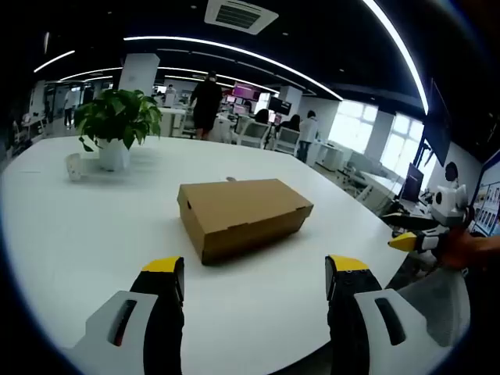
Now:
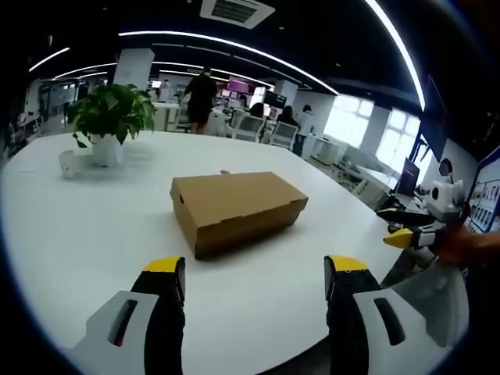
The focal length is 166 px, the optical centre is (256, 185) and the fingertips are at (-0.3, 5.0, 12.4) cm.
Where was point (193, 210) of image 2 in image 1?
[200, 216]
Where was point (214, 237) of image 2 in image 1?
[221, 243]
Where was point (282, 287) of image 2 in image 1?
[286, 292]
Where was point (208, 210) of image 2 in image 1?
[216, 216]
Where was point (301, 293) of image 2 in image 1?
[304, 298]
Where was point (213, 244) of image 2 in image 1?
[220, 250]
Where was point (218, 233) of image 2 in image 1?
[225, 239]
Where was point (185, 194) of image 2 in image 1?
[192, 200]
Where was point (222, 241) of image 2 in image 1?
[228, 247]
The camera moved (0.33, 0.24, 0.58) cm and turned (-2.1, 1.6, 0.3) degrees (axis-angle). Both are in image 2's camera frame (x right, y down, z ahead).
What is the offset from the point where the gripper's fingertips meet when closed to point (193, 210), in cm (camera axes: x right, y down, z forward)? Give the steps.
Same point in image 1: (200, 216)
Lens distortion: small
Corrected for the turn = (200, 216) rotated by (2.1, -1.6, -0.3) degrees = (195, 210)
Disparity in x = 195 - 193 = 2 px, too small to triangulate
Depth ≈ 25.6 cm
Right of the camera ≈ -10.3 cm
Down from the camera ≈ 4.0 cm
From the fingertips = (right, down, depth) - fingertips = (-10.3, 4.0, 25.6) - (-0.3, 5.0, 12.4) = (-10.0, -1.0, 13.2) cm
Would closing now pinch that exact spot? no
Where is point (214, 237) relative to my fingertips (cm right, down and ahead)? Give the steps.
Same point in image 1: (221, 243)
Lens distortion: small
Corrected for the turn = (221, 243) rotated by (2.1, -1.6, -0.3) degrees = (217, 237)
Disparity in x = 217 - 214 = 3 px, too small to triangulate
Depth ≈ 26.4 cm
Right of the camera ≈ -7.1 cm
Down from the camera ≈ 8.6 cm
From the fingertips = (right, down, depth) - fingertips = (-7.1, 8.6, 26.4) - (-0.3, 5.0, 12.4) = (-6.8, 3.6, 14.0) cm
Would closing now pinch that exact spot? no
